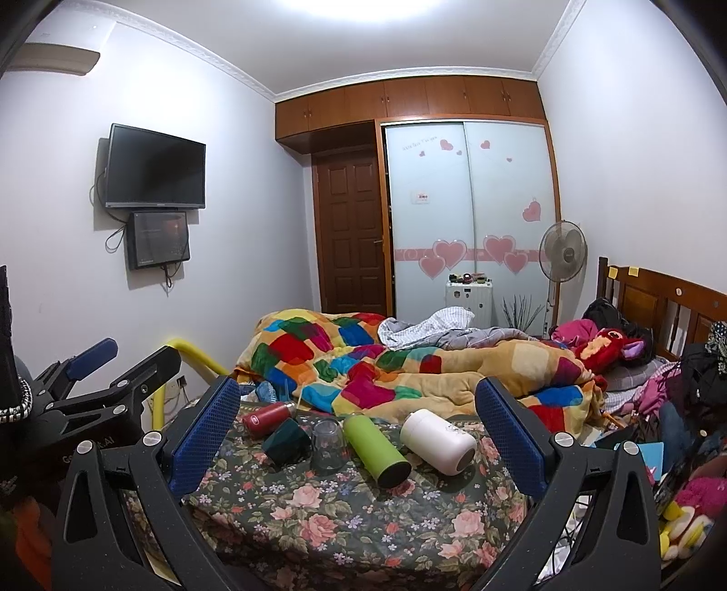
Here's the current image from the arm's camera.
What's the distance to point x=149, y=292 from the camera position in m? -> ~1.21 m
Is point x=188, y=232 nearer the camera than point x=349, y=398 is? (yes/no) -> no
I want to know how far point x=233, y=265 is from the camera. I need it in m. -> ~1.94 m
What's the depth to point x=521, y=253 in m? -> ~2.02 m
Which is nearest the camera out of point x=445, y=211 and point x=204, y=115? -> point x=204, y=115
